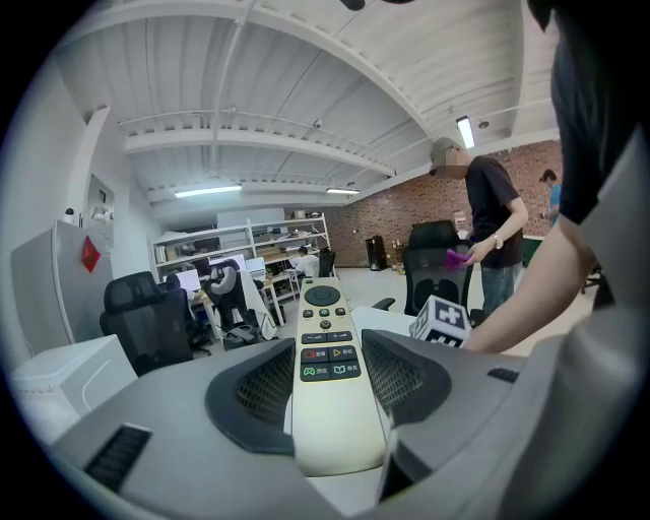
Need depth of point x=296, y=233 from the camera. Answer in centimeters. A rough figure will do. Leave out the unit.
373

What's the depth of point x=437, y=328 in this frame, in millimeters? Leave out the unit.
170

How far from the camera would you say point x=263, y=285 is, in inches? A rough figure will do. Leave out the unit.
81

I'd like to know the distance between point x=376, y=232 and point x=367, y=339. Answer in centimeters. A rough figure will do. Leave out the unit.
515

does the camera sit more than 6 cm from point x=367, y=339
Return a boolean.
true

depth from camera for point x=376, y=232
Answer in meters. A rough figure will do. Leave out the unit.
4.90

